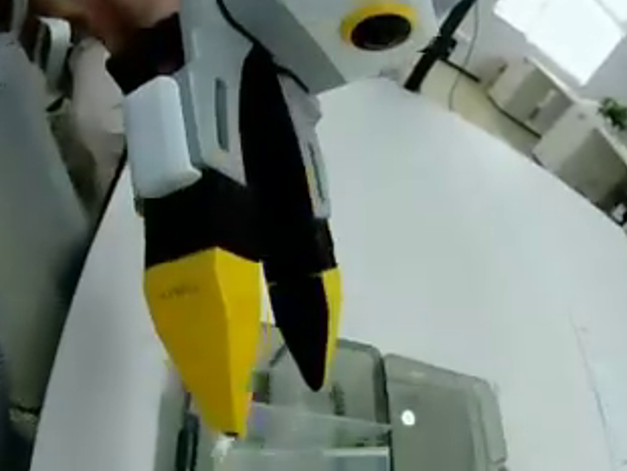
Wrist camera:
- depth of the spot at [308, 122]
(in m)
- around 0.193 m
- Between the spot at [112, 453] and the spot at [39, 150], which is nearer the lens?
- the spot at [112, 453]
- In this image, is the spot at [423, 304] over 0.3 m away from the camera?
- yes
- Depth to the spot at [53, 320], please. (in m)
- around 0.245 m
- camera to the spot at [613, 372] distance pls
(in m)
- around 0.483 m
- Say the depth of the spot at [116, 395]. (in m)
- around 0.215 m
